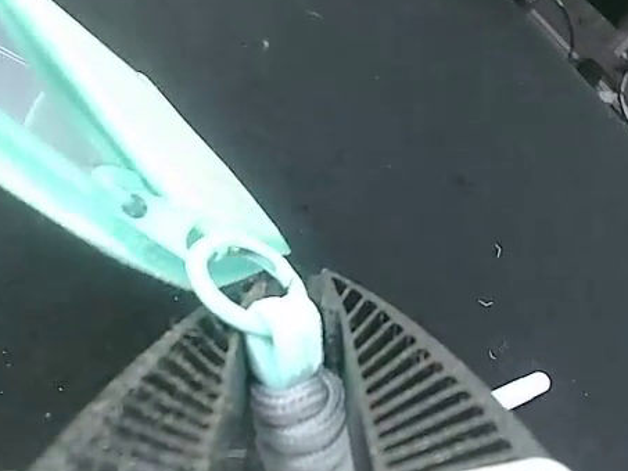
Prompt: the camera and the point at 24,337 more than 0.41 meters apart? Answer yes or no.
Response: No

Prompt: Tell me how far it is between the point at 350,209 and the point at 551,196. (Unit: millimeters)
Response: Around 138 millimeters

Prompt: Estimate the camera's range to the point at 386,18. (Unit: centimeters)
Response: Around 40.1 centimeters

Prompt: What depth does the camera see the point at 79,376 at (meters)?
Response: Around 0.288 meters

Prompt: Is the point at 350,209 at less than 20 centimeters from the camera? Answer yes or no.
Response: No

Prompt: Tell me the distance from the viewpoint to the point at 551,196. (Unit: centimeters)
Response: Around 38.9 centimeters

